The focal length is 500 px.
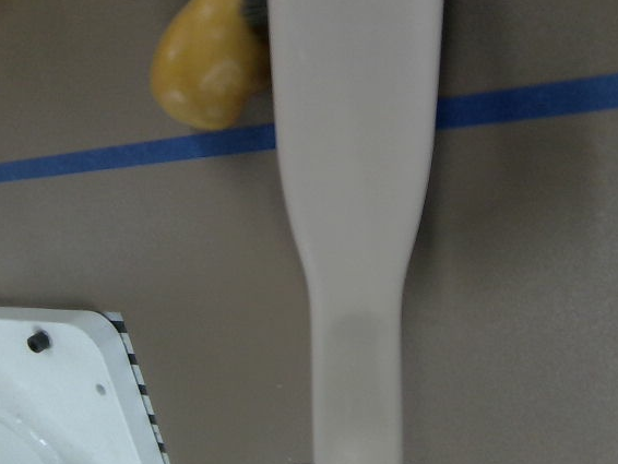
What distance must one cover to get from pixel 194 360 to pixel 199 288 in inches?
1.67

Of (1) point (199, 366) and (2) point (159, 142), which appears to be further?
(1) point (199, 366)

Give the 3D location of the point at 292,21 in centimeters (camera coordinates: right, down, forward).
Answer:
(-0.4, -4.7, 11.1)

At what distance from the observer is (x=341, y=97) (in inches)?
4.42

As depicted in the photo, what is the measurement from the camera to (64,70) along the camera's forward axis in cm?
22.2

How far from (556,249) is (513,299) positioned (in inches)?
0.94

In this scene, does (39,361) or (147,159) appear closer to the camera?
(147,159)

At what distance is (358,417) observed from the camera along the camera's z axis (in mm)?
126

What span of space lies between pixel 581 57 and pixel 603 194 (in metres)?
0.043

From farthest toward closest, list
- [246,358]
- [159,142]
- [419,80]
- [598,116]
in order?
[246,358], [159,142], [598,116], [419,80]

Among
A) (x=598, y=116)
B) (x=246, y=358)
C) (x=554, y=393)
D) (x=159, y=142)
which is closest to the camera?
(x=598, y=116)

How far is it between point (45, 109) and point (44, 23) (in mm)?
39

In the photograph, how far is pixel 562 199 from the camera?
0.531ft

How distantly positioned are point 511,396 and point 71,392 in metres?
0.228

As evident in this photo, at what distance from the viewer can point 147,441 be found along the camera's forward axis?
0.939 feet

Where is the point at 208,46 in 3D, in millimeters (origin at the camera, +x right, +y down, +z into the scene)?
(-30, -55, 149)

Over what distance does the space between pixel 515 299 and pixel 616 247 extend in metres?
0.037

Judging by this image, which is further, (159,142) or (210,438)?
(210,438)

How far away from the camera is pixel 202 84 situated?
0.154m

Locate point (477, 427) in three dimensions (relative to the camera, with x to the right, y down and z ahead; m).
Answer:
(0.068, 0.079, 0.204)

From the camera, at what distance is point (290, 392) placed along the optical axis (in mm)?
237

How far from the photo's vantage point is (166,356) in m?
0.263

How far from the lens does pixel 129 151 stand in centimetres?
22.4
